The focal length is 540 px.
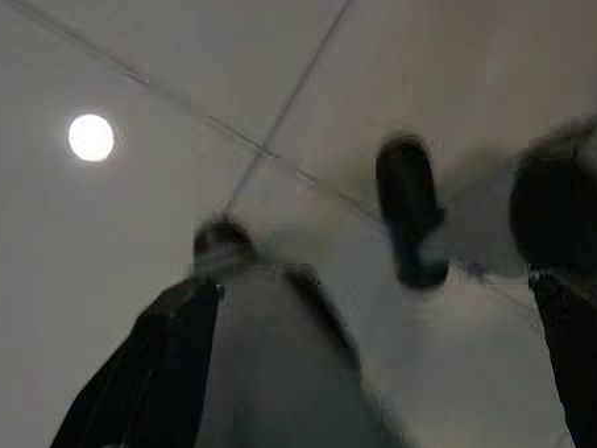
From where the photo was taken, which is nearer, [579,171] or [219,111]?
[579,171]

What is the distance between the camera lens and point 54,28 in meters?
0.590

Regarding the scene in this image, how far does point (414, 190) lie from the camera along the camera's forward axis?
1.949 ft

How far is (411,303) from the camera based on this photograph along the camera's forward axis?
68.0 centimetres

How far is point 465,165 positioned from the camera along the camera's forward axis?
675 millimetres

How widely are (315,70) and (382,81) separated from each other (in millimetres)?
84

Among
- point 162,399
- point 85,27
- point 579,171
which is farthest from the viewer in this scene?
point 85,27

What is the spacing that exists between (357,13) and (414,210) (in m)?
0.247

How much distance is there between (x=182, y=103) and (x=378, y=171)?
24.2 centimetres

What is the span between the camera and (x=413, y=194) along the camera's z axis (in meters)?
0.593

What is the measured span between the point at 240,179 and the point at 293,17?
19.9cm

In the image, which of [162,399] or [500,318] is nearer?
[162,399]

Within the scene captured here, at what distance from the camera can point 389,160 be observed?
24.50 inches

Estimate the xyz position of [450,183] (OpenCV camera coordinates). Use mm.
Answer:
(193, -51, 673)

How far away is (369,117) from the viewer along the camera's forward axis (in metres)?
0.648

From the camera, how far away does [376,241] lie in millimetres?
666

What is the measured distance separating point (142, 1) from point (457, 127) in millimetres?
401

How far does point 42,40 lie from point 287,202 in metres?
0.322

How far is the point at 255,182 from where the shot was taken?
635 millimetres

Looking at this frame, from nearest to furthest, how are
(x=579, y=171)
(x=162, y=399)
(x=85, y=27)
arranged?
(x=162, y=399) → (x=579, y=171) → (x=85, y=27)

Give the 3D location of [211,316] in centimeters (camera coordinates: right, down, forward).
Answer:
(-1.8, 1.9, 11.0)

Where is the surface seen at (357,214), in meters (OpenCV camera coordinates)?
(0.073, -0.012, 0.659)

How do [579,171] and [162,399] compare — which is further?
[579,171]
